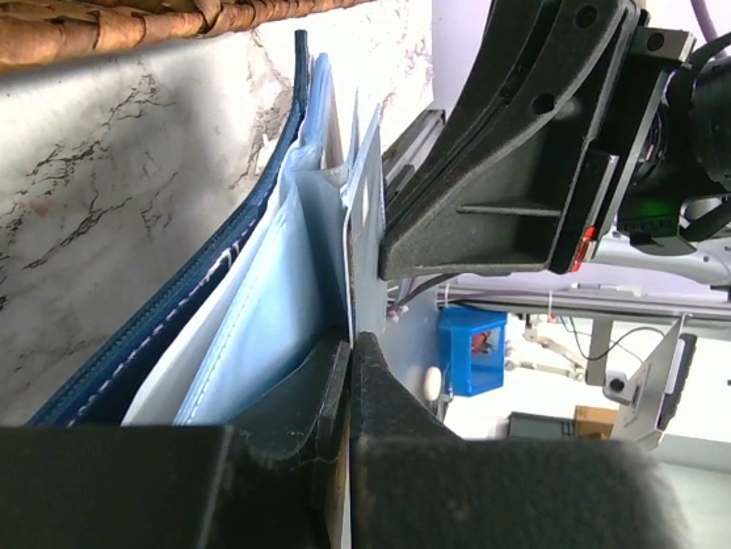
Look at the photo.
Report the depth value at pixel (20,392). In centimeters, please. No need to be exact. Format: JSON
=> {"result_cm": 15}
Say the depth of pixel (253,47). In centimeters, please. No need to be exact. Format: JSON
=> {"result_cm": 26}
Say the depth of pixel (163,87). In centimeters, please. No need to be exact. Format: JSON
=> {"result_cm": 20}
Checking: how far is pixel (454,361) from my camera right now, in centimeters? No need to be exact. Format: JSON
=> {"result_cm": 87}
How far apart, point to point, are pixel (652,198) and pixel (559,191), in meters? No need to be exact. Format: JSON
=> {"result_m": 0.13}
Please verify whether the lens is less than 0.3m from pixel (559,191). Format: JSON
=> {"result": true}
